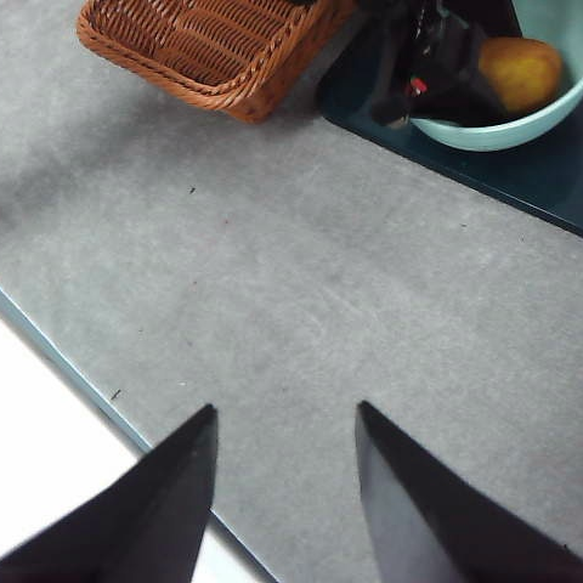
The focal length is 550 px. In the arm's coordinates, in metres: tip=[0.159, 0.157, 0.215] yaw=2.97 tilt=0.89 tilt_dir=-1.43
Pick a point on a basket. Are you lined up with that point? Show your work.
Basket: pixel (230, 55)
Spot straight below the gripper: (412, 502)
Gap right in the picture ≈ -0.109 m
Gap up in the picture ≈ 0.332 m
Picture right, in the arm's axes = (cos(yaw), sin(yaw)) = (cos(2.97), sin(2.97)) = (-0.985, 0.171)
Picture up, in the arm's axes = (-sin(yaw), cos(yaw)) = (-0.171, -0.985)
Move = gap right × picture right + gap up × picture up = -0.109 × (-0.985, 0.171) + 0.332 × (-0.171, -0.985) = (0.051, -0.346) m
Goal = tip + move = (0.159, 0.157) + (0.051, -0.346) = (0.210, -0.189) m
Length of the move = √(0.051² + (-0.346)²) = 0.350 m
Lined up (within 0.02 m)? 0.350 ≥ 0.02, so no
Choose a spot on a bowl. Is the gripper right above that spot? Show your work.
Bowl: pixel (578, 27)
Spot straight below the gripper: (412, 502)
Gap right in the picture ≈ 0.123 m
Gap up in the picture ≈ 0.250 m
Picture right, in the arm's axes = (cos(yaw), sin(yaw)) = (cos(2.97), sin(2.97)) = (-0.985, 0.171)
Picture up, in the arm's axes = (-sin(yaw), cos(yaw)) = (-0.171, -0.985)
Move = gap right × picture right + gap up × picture up = 0.123 × (-0.985, 0.171) + 0.250 × (-0.171, -0.985) = (-0.164, -0.225) m
Goal = tip + move = (0.159, 0.157) + (-0.164, -0.225) = (-0.005, -0.068) m
Length of the move = √((-0.164)² + (-0.225)²) = 0.278 m
Lined up (within 0.02 m)? 0.278 ≥ 0.02, so no
